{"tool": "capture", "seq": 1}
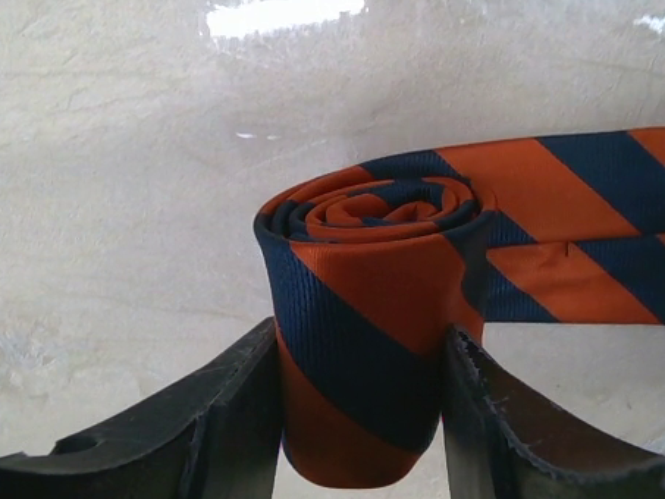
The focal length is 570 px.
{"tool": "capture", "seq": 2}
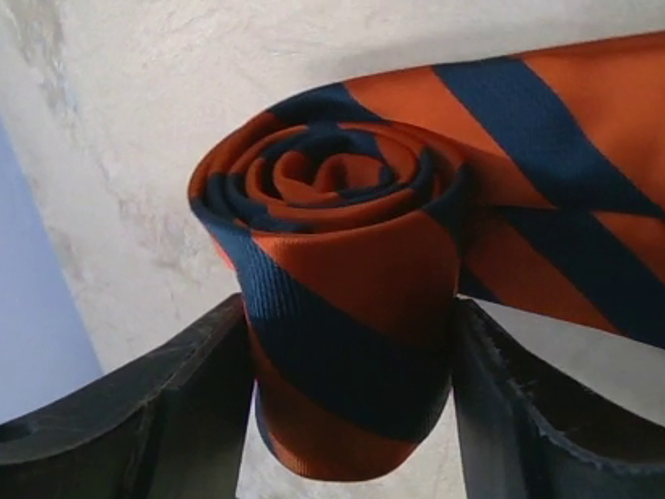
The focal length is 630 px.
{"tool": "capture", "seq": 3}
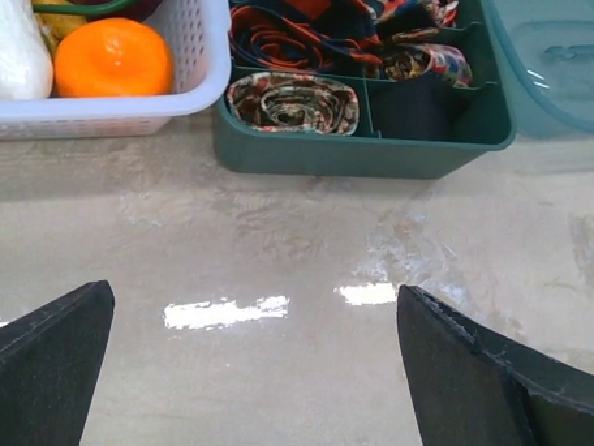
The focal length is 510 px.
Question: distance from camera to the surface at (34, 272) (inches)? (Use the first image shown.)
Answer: 9.2 in

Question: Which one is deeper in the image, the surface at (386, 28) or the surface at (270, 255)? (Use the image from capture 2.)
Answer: The surface at (386, 28)

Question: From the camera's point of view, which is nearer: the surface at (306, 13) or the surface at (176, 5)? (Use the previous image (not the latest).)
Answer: The surface at (306, 13)

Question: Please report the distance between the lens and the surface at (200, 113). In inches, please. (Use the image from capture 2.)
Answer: 9.7 in

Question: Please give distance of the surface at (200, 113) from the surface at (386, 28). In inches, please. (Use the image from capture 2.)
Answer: 4.3 in

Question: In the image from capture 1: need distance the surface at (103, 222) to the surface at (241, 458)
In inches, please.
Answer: 5.8 in

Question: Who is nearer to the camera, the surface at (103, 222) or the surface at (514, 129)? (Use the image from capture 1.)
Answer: The surface at (514, 129)

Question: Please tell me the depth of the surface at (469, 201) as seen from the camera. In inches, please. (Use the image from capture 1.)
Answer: 5.6 in

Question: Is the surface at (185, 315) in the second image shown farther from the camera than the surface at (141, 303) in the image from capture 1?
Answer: Yes

